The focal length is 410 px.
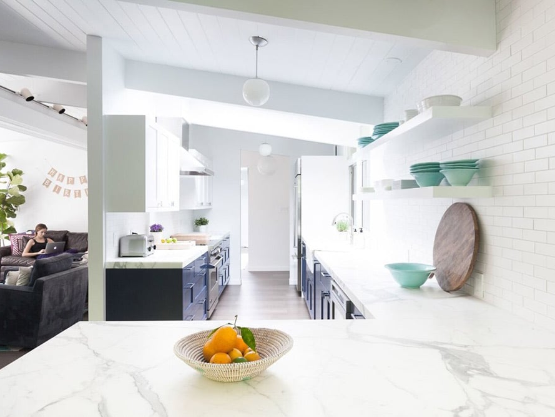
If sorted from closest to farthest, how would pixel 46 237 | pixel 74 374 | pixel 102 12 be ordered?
pixel 74 374 < pixel 102 12 < pixel 46 237

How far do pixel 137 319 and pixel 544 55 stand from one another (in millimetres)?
3364

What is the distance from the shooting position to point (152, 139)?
3.75 m

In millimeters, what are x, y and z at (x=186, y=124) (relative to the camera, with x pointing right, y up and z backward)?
(-1181, 1093, -5364)

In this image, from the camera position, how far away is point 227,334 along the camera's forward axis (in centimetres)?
124

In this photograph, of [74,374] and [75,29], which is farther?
[75,29]

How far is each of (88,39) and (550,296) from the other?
365 cm

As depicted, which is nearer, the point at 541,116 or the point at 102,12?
the point at 541,116

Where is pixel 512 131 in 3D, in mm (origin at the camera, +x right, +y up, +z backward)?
(1119, 365, -1935)

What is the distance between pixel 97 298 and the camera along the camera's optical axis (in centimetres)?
349

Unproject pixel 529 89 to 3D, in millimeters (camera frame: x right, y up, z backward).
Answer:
(1116, 524, -1799)

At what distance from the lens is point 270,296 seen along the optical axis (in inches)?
260

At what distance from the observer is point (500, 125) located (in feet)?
6.70

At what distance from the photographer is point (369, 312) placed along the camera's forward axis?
1996mm

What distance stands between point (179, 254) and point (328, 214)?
2937mm

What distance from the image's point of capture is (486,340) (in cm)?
155

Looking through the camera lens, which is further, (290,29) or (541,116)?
(290,29)

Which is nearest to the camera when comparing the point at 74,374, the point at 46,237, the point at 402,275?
the point at 74,374

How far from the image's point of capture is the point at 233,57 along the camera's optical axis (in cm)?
357

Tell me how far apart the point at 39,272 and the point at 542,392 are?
439cm

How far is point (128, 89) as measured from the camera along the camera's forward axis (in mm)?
4056

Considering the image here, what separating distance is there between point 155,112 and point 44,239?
4.31 meters

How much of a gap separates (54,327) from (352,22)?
13.5 feet
